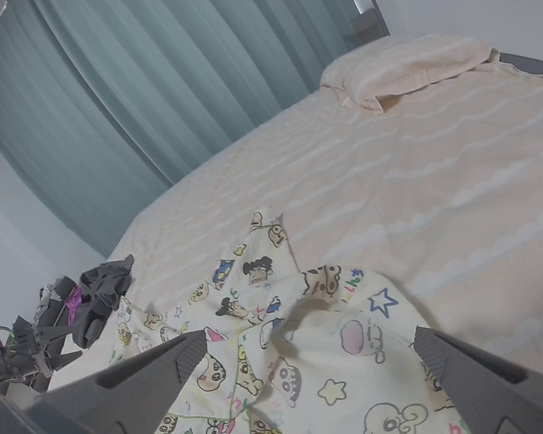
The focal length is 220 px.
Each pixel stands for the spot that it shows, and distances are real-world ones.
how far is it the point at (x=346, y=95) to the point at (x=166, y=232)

72.5 centimetres

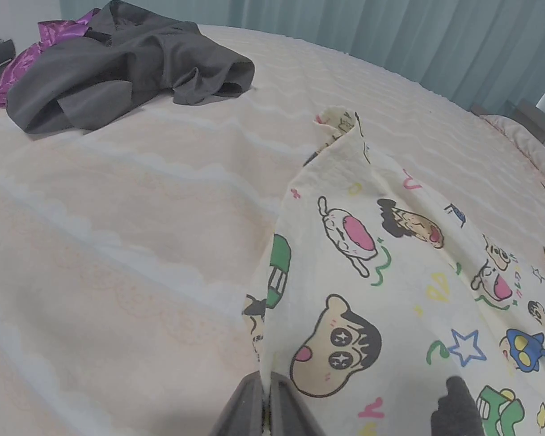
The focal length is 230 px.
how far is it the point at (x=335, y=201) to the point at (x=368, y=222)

2.6 centimetres

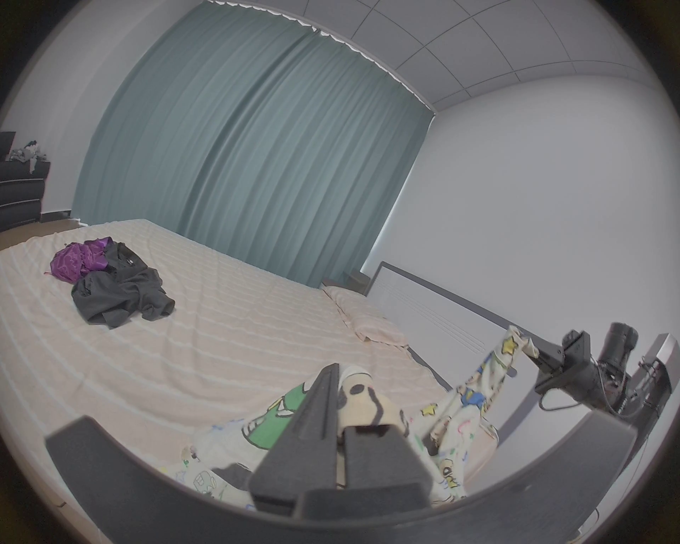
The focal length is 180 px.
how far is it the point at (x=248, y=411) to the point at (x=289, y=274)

147.1 centimetres

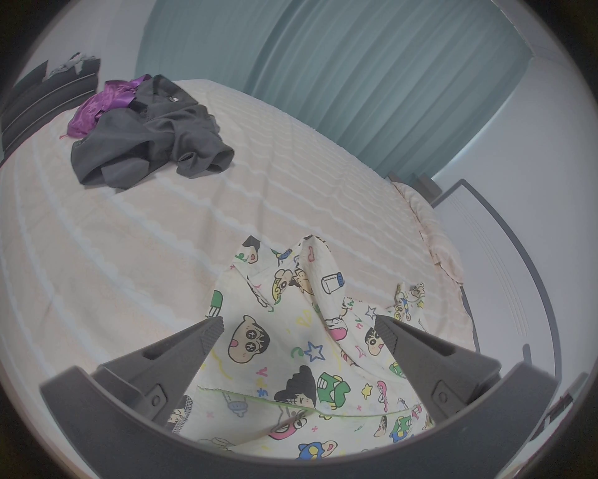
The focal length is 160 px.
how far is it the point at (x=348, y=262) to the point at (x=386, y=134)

132.3 centimetres

